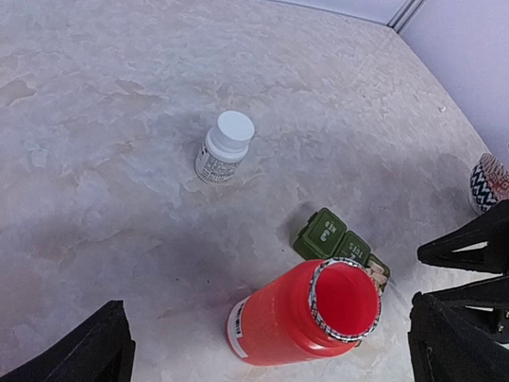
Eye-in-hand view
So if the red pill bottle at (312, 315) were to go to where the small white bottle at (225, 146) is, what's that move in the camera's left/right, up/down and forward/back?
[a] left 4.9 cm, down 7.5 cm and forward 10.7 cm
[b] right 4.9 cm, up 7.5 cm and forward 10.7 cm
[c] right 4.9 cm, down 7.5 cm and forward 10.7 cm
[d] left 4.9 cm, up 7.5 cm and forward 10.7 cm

[d]

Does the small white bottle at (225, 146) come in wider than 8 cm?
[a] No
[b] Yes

[a]

